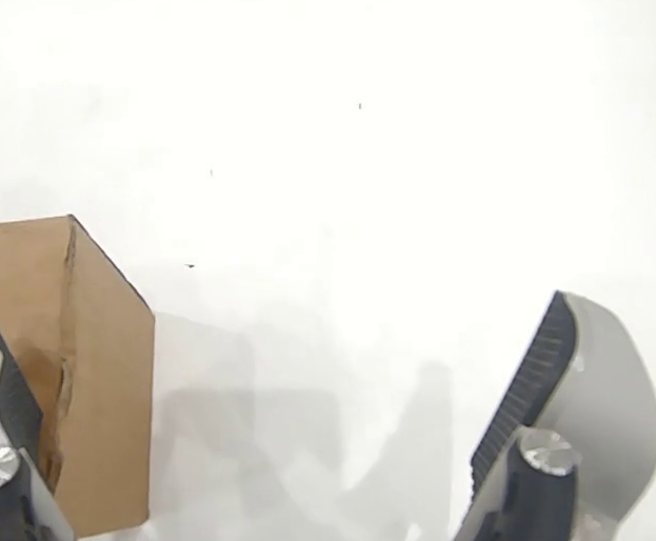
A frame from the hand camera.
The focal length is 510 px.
Compared with pixel (341, 119), is pixel (404, 488) farther from the camera? Answer: no
What's the camera depth reading for pixel (608, 78)? Answer: 263 mm
Give me the depth of pixel (141, 2). Answer: 280 mm
